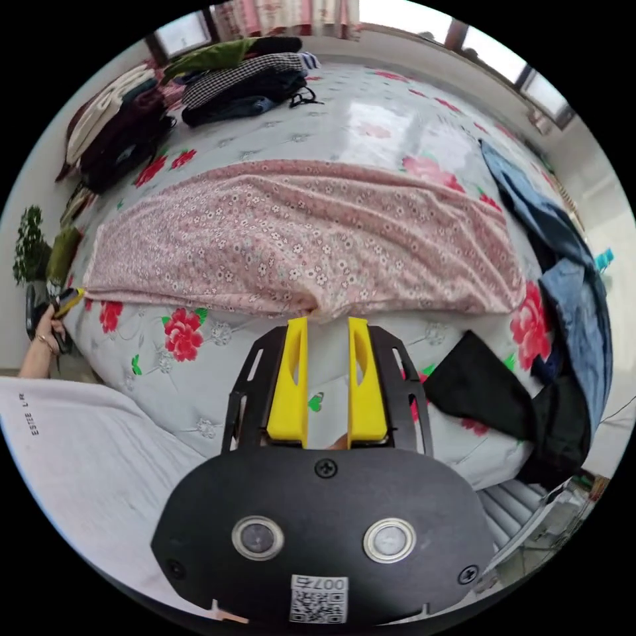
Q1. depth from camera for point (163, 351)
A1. 10.7 inches.

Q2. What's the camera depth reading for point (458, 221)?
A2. 9.9 inches.

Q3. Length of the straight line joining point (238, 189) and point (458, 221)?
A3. 16.4 inches.

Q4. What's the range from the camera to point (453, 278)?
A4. 10.1 inches.

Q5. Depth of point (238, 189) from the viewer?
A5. 11.2 inches.

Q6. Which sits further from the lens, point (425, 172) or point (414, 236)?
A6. Point (425, 172).

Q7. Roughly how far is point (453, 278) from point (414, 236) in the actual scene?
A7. 3.8 inches.

